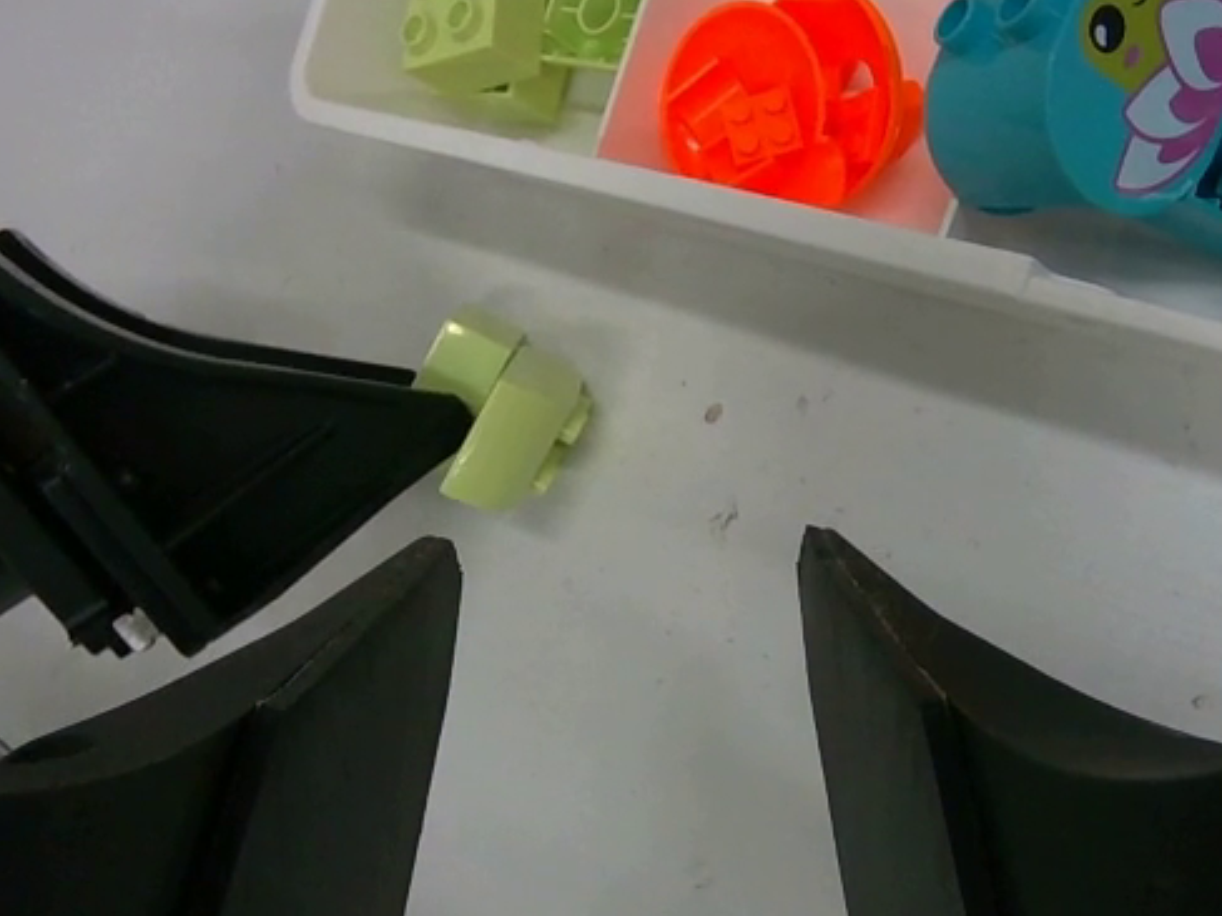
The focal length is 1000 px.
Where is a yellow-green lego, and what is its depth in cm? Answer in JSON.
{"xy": [475, 23], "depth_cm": 24.1}
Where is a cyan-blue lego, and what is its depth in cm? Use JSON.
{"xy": [1100, 36], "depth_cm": 14.9}
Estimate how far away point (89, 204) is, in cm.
42.3
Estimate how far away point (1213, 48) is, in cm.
15.6
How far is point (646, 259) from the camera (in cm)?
26.8
